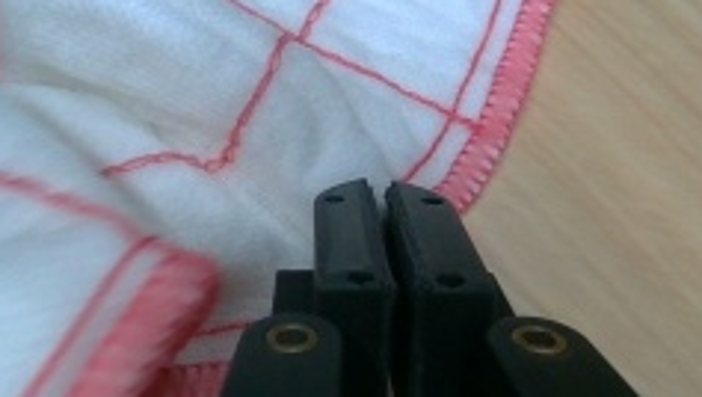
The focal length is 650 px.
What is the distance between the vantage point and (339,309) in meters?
0.07

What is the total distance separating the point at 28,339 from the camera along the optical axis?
0.07m

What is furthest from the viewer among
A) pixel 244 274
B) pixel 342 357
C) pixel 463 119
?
pixel 463 119

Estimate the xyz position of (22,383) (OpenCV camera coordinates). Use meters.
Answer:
(-0.034, 0.019, 0.064)

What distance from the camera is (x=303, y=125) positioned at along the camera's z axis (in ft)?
0.33

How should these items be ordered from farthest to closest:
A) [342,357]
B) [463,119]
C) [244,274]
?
[463,119] → [244,274] → [342,357]

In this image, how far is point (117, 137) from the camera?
0.10 m

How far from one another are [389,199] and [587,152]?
0.181 ft

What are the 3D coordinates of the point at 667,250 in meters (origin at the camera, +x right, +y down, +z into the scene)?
(0.060, 0.010, 0.125)

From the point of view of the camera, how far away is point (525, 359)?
0.218 ft

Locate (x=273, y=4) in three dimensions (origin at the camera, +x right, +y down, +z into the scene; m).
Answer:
(-0.016, -0.039, 0.130)

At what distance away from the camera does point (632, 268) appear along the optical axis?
0.402 feet

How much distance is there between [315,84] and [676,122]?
8.1 cm

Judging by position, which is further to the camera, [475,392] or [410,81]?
[410,81]

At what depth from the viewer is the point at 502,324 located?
0.238 ft

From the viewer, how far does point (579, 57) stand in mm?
143

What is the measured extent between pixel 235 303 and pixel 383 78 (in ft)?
0.20

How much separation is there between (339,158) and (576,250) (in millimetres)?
51

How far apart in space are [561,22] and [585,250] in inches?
2.17

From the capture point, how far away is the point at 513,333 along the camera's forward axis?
0.233 ft

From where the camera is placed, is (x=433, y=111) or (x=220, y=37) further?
(x=433, y=111)

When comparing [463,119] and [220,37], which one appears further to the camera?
[463,119]

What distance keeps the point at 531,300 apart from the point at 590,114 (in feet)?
0.15
